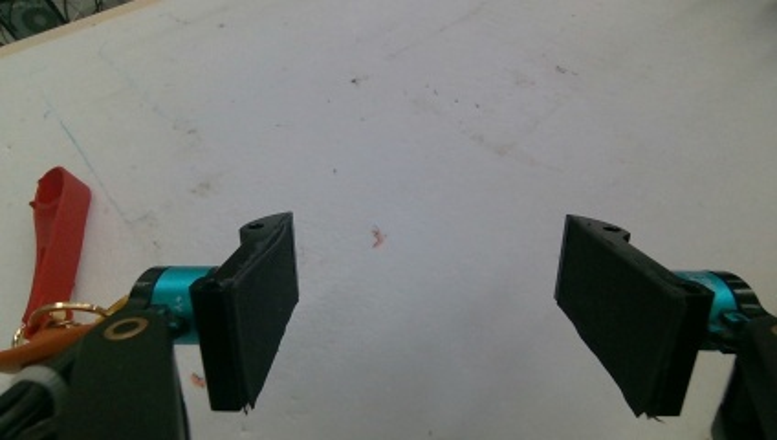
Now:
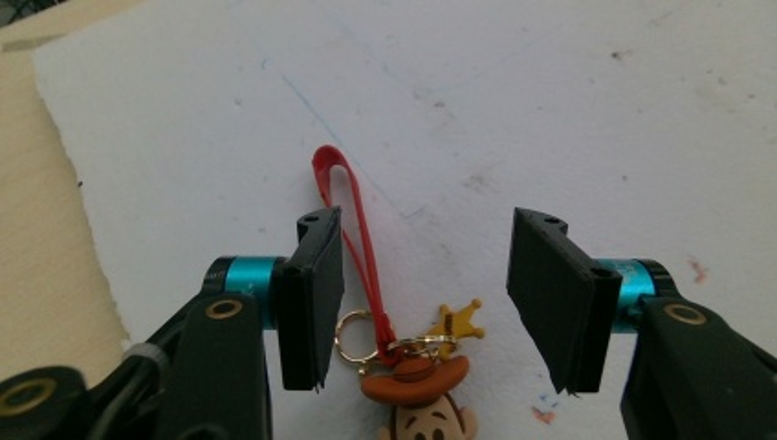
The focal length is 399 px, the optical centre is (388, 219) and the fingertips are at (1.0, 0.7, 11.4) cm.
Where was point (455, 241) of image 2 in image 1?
[168, 237]
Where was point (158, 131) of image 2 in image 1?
out of view
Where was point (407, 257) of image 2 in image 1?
[119, 256]
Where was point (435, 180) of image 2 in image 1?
[167, 190]
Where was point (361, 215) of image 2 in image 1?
[86, 225]
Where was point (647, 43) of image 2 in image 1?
[383, 70]
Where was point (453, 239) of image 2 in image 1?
[166, 236]
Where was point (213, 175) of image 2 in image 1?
out of view
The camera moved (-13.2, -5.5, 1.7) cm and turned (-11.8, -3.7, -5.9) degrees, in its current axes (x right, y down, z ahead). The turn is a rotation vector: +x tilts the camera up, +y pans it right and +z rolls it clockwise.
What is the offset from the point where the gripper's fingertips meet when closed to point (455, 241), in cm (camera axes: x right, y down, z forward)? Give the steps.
In image 1: (168, 237)
Lens distortion: small
With the camera's turn undone = (168, 237) rotated by (11.8, 3.7, 5.9) degrees = (201, 134)
Parallax in x = 201 - 455 = -254 px
Pixels from centre = 201 - 388 = -187 px
Depth = (focal length * move right - pixels from centre * move ahead) / parallax = (399 * (-13.2) - (-187) * 1.7) / (-254) = (-5266.8 - (-317.9)) / (-254) = -4948.9 / (-254) = 19.5 cm
Right of the camera = (x - centre x) * depth / focal length = (455 - 388) * 19.5 / 399 = 3.3 cm
Down from the camera = (y - centre y) * depth / focal length = (241 - 219) * 19.5 / 399 = 1.1 cm
Offset = (right, down, depth) - fingertips = (3.3, 1.1, 19.5) - (1.0, 0.7, 11.4) = (2.3, 0.4, 8.1) cm
If I closed now, would that point be between the fingertips? no
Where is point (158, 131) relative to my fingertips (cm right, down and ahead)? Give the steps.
In image 1: out of view, so can't triangulate
Depth by eye ~ 23.3 cm
Right of the camera ~ -13.6 cm
Down from the camera ~ -5.2 cm
Offset = (right, down, depth) - fingertips = (-13.6, -5.2, 23.3) - (1.0, 0.7, 11.4) = (-14.6, -5.9, 11.9) cm
If I closed now, would that point be between the fingertips? no
